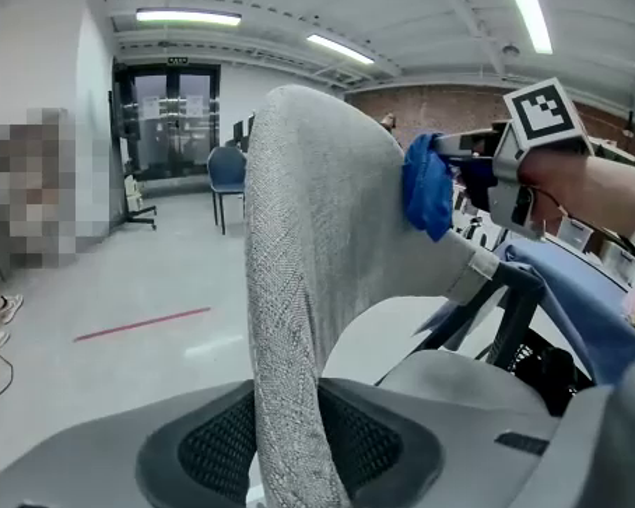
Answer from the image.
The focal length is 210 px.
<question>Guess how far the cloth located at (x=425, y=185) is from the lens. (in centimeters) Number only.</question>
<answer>27.8</answer>
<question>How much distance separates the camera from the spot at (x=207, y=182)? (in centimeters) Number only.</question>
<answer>421.8</answer>
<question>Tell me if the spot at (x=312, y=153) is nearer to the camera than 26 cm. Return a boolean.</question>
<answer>True</answer>
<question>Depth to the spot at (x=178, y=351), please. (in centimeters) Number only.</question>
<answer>71.2</answer>
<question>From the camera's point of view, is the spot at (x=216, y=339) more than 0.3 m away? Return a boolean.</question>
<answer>True</answer>
